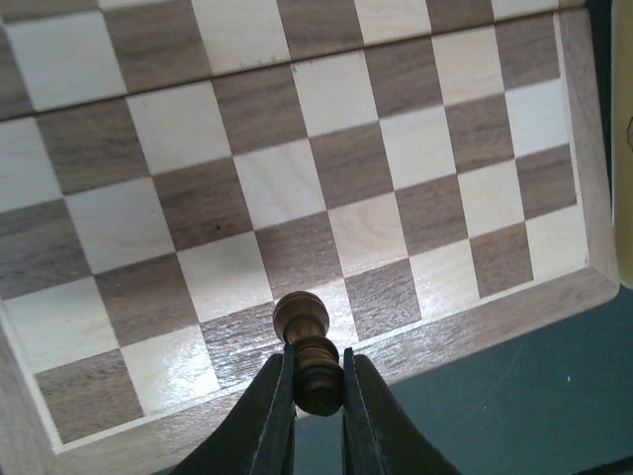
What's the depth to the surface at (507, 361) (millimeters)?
219 mm.
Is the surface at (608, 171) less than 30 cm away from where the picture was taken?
Yes.
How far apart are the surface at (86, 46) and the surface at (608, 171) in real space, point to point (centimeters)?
26.3 cm.
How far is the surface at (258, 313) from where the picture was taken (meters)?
0.159 m.
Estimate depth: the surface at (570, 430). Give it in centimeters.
23.5 cm.
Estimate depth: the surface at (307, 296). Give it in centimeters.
12.3 cm.
